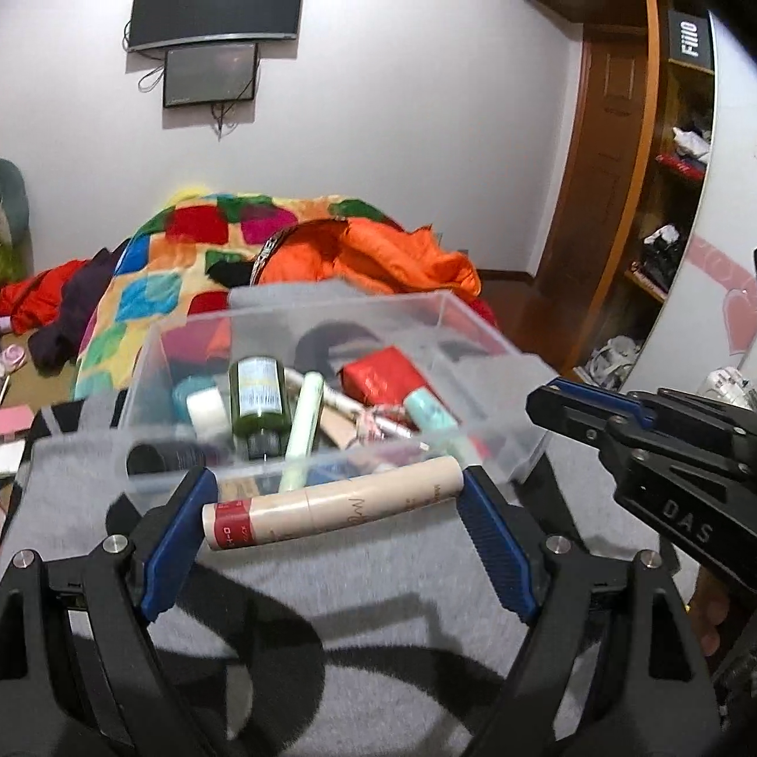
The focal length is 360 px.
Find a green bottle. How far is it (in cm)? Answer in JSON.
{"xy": [261, 418], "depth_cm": 22.5}
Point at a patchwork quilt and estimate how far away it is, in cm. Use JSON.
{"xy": [161, 269], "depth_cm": 64.8}
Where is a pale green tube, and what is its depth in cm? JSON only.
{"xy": [313, 385], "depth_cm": 25.9}
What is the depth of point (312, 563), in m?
0.18
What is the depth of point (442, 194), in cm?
177.4
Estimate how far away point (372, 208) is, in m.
0.91
